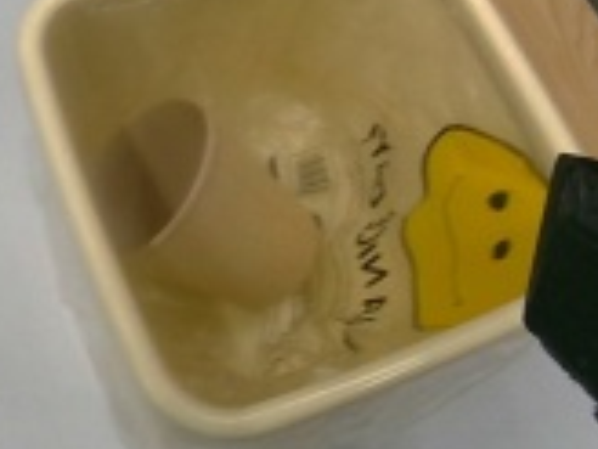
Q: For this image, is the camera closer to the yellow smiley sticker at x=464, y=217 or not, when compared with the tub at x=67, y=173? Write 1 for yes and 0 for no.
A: 0
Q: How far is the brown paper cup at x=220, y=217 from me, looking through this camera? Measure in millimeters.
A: approximately 304 millimeters
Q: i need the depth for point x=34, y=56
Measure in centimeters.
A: approximately 23.8 centimeters
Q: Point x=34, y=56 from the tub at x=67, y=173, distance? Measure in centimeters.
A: approximately 4.1 centimeters
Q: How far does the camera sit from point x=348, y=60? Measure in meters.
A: approximately 0.355 meters
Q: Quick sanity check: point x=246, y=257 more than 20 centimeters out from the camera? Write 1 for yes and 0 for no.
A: 1
